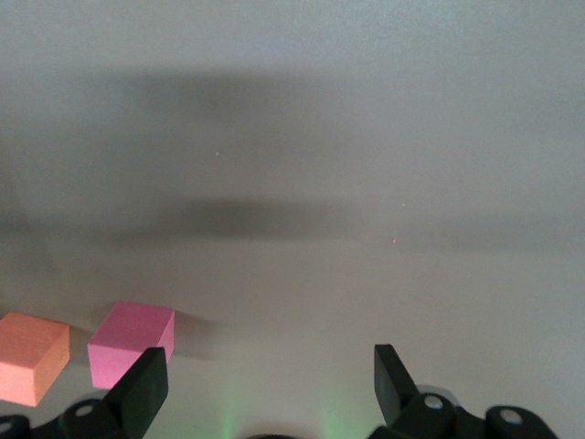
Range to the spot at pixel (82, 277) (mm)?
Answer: The depth of the spot at pixel (82, 277) is 355 millimetres.
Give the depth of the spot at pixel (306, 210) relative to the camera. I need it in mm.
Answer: The spot at pixel (306, 210) lies at roughly 310 millimetres from the camera.
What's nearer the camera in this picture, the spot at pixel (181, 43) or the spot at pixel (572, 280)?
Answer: Between the spot at pixel (181, 43) and the spot at pixel (572, 280), the one more in the foreground is the spot at pixel (181, 43).
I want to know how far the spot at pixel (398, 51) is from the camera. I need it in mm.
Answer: The camera depth at the spot at pixel (398, 51) is 248 millimetres.
